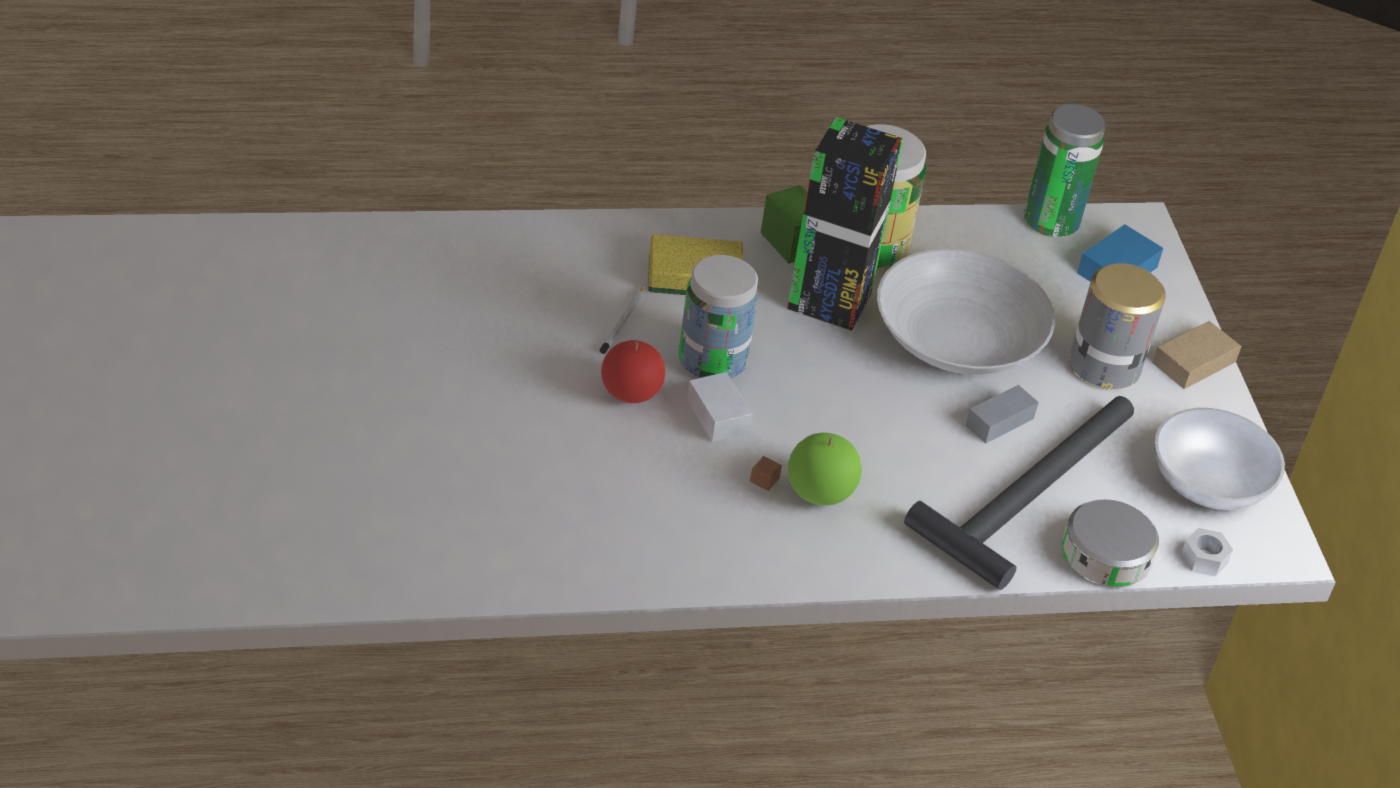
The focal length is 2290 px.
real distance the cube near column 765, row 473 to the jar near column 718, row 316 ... 0.16 meters
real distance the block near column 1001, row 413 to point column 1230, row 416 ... 0.22 meters
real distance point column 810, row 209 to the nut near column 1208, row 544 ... 0.50 meters
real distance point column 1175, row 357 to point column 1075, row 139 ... 0.25 meters
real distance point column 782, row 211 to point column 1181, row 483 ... 0.50 meters
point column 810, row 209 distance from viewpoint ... 2.23 meters
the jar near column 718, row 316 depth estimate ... 2.17 meters
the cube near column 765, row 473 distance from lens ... 2.13 meters
